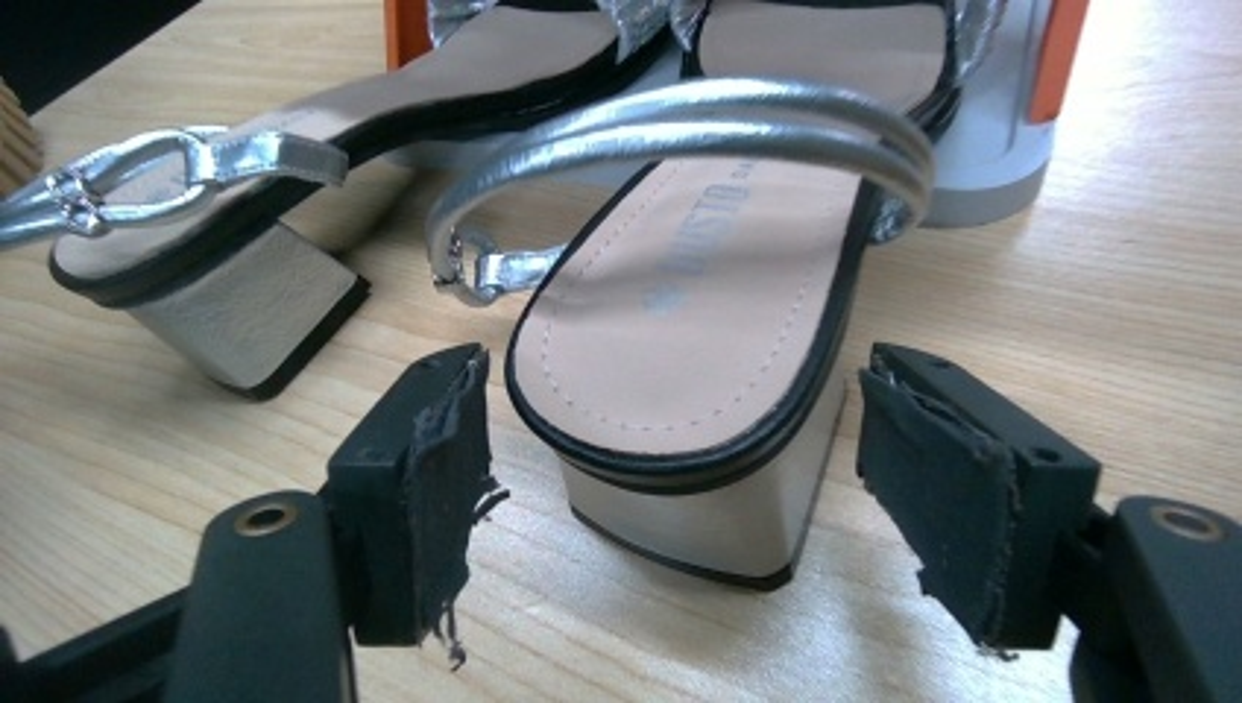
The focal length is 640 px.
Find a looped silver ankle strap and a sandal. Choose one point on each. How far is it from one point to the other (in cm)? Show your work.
Looped silver ankle strap: at (57, 206), depth ≈ 14.0 cm
Sandal: at (675, 382), depth ≈ 9.2 cm
Difference across the image ≈ 13.7 cm
Depth difference = 14.0 − 9.2 = 4.8 cm
Distance = √(difference across the image² + depth difference²) = √(13.7² + 4.8²) = 14.5 cm
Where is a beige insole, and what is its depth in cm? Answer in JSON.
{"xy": [660, 344], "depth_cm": 9.7}
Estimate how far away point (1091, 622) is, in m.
0.062
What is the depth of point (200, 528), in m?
0.162
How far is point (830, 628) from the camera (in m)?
0.116
